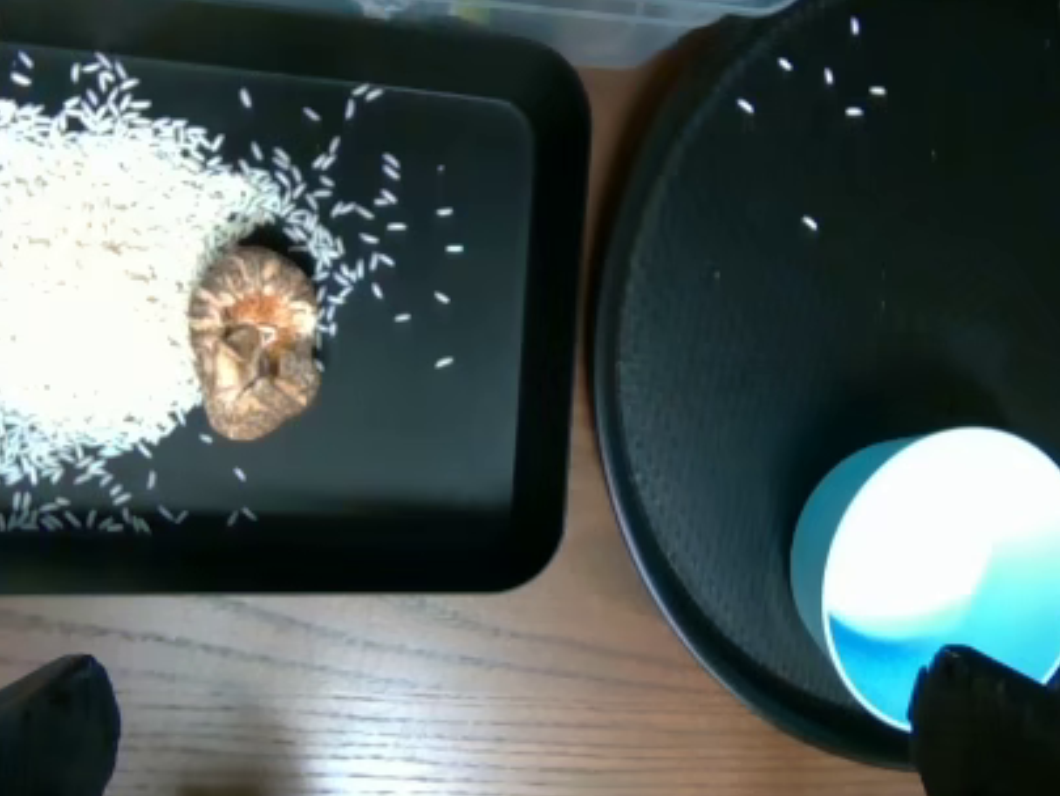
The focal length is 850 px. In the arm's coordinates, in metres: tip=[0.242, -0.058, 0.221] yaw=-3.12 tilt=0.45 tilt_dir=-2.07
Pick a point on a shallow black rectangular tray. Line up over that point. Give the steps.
Shallow black rectangular tray: at (409, 485)
Where the gripper would land: (372, 444)
Gap right in the image ≈ 0.014 m
Gap up in the image ≈ -0.016 m
Image right, in the arm's axes = (cos(yaw), sin(yaw)) = (cos(-3.12), sin(-3.12)) = (-1.000, -0.022)
Image up, in the arm's axes = (-sin(yaw), cos(yaw)) = (0.022, -1.000)
Move = gap right × image right + gap up × image up = 0.014 × (-1.000, -0.022) + (-0.016) × (0.022, -1.000) = (-0.014, 0.016) m
New position = tip + move = (0.242, -0.058) + (-0.014, 0.016) = (0.228, -0.042) m
Distance to move = √((-0.014)² + 0.016²) = 0.021 m
Lined up before the move (within 0.02 m)? 0.021 ≥ 0.02, so no
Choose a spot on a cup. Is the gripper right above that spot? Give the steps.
Cup: at (943, 543)
Where the gripper would land: (372, 444)
Gap right in the image ≈ 0.239 m
Gap up in the image ≈ -0.046 m
Image right, in the arm's axes = (cos(yaw), sin(yaw)) = (cos(-3.12), sin(-3.12)) = (-1.000, -0.022)
Image up, in the arm's axes = (-sin(yaw), cos(yaw)) = (0.022, -1.000)
Move = gap right × image right + gap up × image up = 0.239 × (-1.000, -0.022) + (-0.046) × (0.022, -1.000) = (-0.240, 0.041) m
New position = tip + move = (0.242, -0.058) + (-0.240, 0.041) = (0.002, -0.017) m
Distance to move = √((-0.240)² + 0.041²) = 0.243 m
Lined up (within 0.02 m)? 0.243 ≥ 0.02, so no
